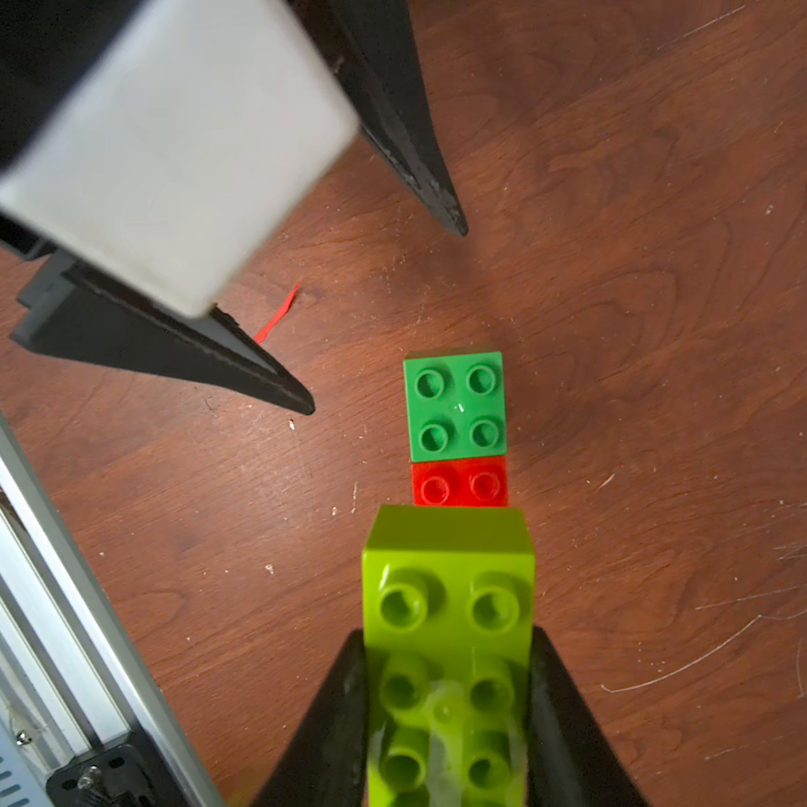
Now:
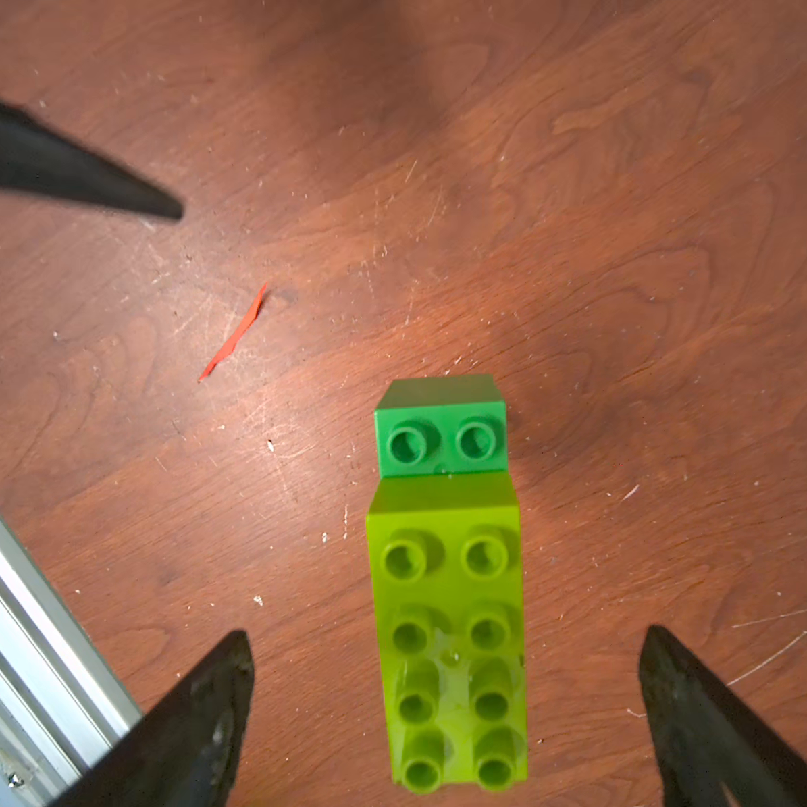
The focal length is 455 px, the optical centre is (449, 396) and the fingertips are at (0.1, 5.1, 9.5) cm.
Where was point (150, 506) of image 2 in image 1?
[177, 475]
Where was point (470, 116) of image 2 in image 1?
[479, 153]
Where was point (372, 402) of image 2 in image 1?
[384, 390]
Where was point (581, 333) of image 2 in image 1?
[567, 339]
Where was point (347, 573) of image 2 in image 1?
[352, 545]
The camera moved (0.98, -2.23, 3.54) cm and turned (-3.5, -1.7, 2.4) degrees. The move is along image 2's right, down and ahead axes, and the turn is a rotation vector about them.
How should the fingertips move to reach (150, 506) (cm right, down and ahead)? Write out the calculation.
Match in image 1: (177, 475)
Lens distortion: small
Corrected for the turn = (177, 475) rotated by (3.5, 1.7, -2.4) degrees = (200, 456)
Shift in x = 200 - 150 = 50 px
Pixels from centre = 200 - 449 = -249 px
Depth = (focal length × move right - pixels from centre × move ahead) / shift = (455 × 0.98 - (-249) × 3.54) / 50 = (445.9 - (-881.46)) / 50 = 1327.36 / 50 = 26.5 cm
Right of the camera ≈ -17.3 cm
Down from the camera ≈ 6.0 cm
Offset = (right, down, depth) - fingertips = (-17.3, 6.0, 26.5) - (0.1, 5.1, 9.5) = (-17.4, 0.9, 17.0) cm
Would the fingertips close on that exact spot? no
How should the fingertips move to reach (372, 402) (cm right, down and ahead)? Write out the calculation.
Match in image 1: (384, 390)
Lens distortion: small
Corrected for the turn = (384, 390) rotated by (3.5, 1.7, -2.4) degrees = (397, 365)
Shift in y = 365 - 402 = -37 px
Pixels from centre = 365 - 396 = -31 px
Depth = (focal length × move down - pixels from centre × move ahead) / shift = (455 × (-2.23) - (-31) × 3.54) / (-37) = (-1014.65 - (-109.74)) / (-37) = -904.91 / (-37) = 24.5 cm
Right of the camera = (x - centre x) × depth / focal length = (372 - 449) × 24.5 / 455 = -4.1 cm
Down from the camera = (y - centre y) × depth / focal length = (402 - 396) × 24.5 / 455 = 0.3 cm
Offset = (right, down, depth) - fingertips = (-4.1, 0.3, 24.5) - (0.1, 5.1, 9.5) = (-4.2, -4.8, 15.0) cm
Would the fingertips close on that exact spot? no
